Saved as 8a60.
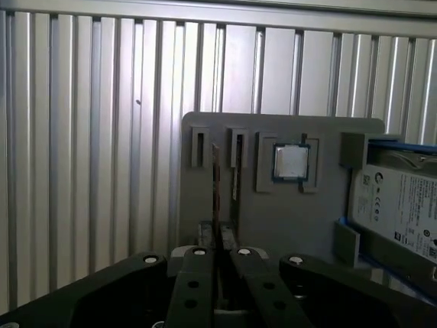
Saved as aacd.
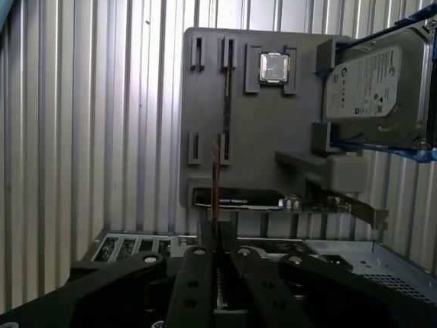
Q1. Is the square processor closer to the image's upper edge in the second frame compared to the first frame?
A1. Yes.

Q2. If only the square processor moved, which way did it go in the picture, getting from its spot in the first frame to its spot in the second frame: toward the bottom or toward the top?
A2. Toward the top.

